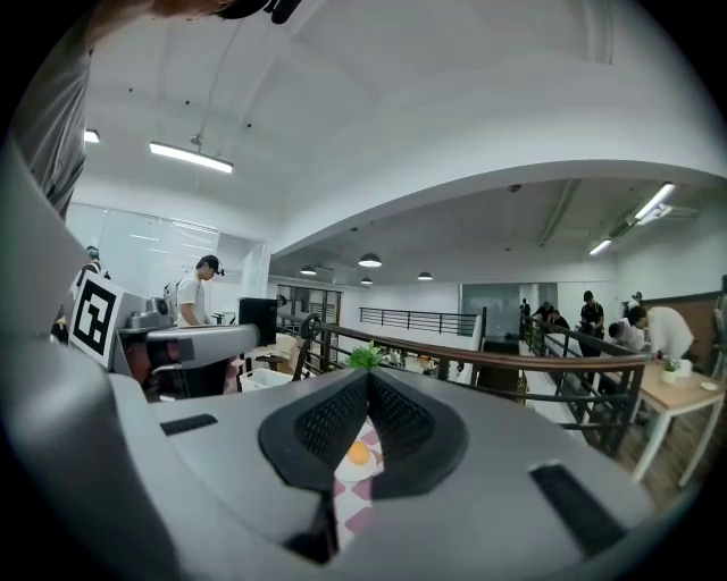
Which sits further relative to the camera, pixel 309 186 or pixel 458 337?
pixel 458 337

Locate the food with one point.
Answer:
(357, 454)

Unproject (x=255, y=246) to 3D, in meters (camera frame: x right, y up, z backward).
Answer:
(-2.374, 0.837, -3.172)

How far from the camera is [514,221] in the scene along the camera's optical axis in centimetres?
353.4

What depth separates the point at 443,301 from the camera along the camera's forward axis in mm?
6611

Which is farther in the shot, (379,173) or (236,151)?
(236,151)

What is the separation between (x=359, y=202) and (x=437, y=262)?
17.863 feet

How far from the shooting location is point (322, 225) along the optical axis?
2.087 meters

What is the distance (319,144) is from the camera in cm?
227.4

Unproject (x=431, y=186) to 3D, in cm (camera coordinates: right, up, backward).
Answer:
(47.4, 76.2, -115.9)

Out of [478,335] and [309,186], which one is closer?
[309,186]

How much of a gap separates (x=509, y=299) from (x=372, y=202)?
6752 millimetres

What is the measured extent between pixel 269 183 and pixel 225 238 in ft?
4.787

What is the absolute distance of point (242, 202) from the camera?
105.51 inches

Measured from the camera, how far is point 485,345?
5644mm

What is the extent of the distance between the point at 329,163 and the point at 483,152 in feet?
6.903

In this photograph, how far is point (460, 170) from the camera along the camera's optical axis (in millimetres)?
1013

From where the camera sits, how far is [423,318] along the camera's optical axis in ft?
23.296
